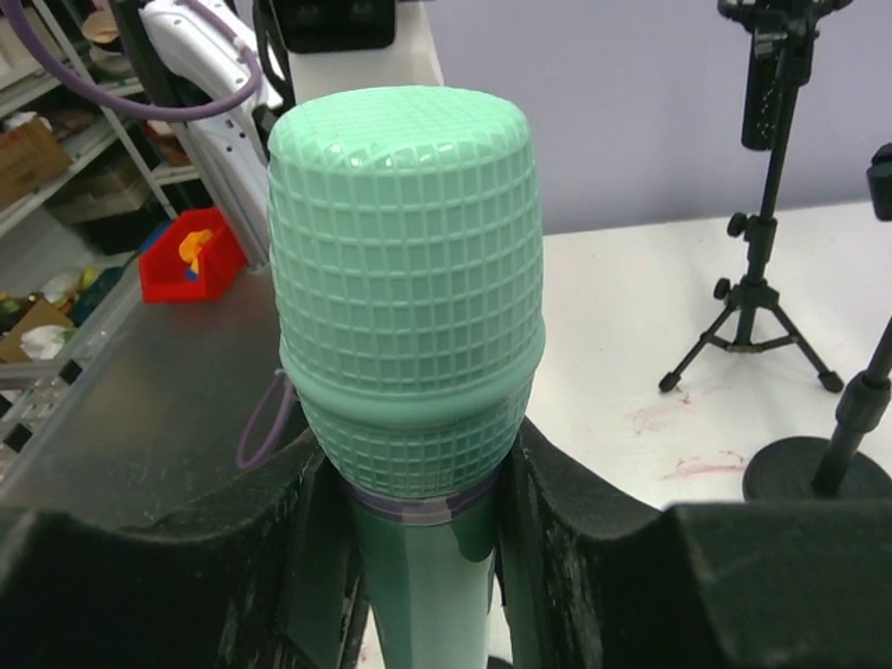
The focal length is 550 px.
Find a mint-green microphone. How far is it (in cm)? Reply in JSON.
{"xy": [407, 209], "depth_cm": 6.3}
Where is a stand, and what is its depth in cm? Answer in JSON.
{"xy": [790, 52], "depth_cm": 36.7}
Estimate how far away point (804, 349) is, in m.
0.503
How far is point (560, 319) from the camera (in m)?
0.662
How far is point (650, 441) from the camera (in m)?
0.518
